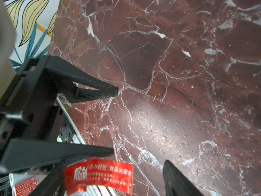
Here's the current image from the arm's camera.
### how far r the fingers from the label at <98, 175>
It measures 0.017 meters.

